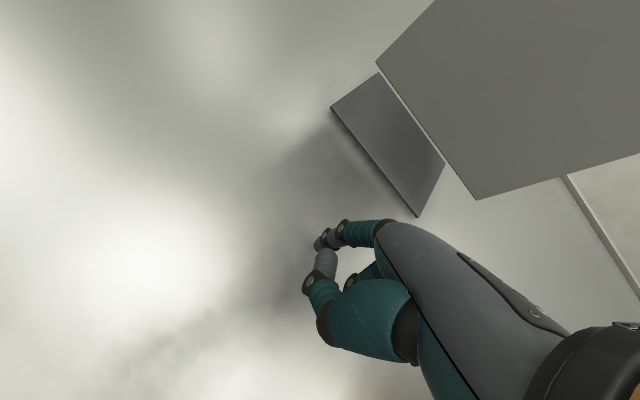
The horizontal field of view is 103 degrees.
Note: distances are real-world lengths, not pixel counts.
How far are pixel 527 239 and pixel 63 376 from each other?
682mm

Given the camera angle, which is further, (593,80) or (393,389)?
(393,389)

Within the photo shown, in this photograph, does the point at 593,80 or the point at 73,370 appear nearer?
the point at 73,370

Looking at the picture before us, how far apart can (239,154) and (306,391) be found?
0.20m

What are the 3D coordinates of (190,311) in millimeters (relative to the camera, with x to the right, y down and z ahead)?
(-87, 75, 174)

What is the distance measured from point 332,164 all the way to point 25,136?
0.23 m

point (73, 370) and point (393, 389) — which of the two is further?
point (393, 389)

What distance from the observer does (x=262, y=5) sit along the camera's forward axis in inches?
11.99

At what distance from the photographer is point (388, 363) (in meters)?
0.25

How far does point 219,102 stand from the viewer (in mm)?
234

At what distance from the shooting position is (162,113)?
20.4cm

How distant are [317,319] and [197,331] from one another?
0.10m

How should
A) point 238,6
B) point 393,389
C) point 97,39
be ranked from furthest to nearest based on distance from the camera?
point 238,6, point 393,389, point 97,39

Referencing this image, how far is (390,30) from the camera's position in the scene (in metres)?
0.47

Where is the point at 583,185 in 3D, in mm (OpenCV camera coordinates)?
(3051, -168, 2988)

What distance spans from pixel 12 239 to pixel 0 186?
31mm

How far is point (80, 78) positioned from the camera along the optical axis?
180 mm

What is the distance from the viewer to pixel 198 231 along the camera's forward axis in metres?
0.19

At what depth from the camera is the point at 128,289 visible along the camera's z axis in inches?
6.30

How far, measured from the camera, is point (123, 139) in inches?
7.22

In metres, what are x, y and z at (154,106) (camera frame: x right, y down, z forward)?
(-0.129, -0.073, 0.202)

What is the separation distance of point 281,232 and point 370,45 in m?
0.35

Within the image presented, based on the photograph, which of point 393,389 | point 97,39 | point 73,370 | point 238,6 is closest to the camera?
point 73,370
